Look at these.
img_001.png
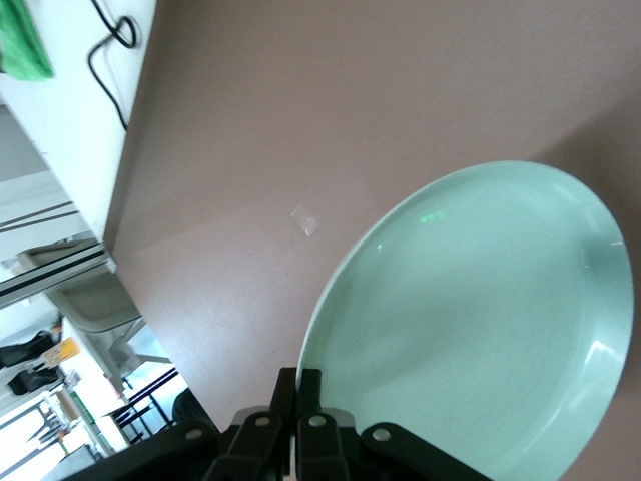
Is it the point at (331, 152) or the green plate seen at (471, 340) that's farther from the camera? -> point at (331, 152)
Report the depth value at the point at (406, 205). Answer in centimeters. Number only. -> 14.2
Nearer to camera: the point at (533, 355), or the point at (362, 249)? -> point at (362, 249)
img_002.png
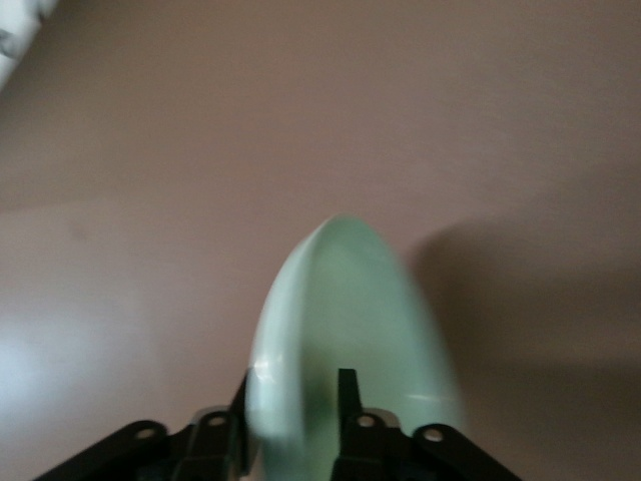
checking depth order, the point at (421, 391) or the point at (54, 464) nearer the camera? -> point at (421, 391)
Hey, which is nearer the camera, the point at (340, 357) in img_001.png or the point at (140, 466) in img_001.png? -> point at (140, 466) in img_001.png
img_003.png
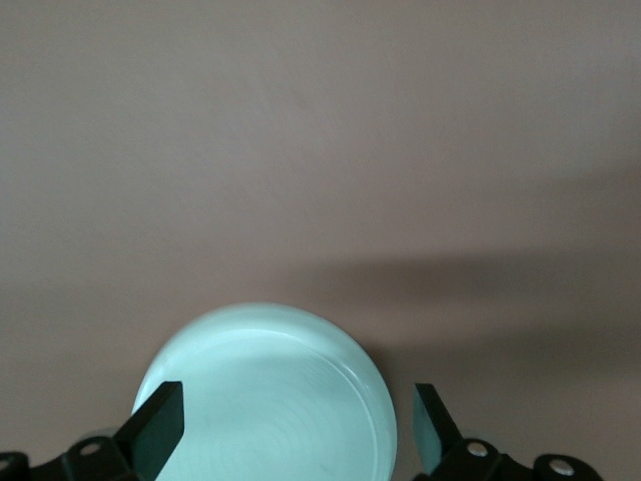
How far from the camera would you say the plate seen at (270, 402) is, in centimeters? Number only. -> 22.8
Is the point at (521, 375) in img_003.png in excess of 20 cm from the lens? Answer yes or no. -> yes
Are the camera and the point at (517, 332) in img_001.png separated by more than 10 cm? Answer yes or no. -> yes
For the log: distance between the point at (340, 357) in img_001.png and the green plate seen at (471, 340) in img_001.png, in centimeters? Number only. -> 6.4
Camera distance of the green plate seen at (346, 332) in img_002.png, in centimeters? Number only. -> 19.8
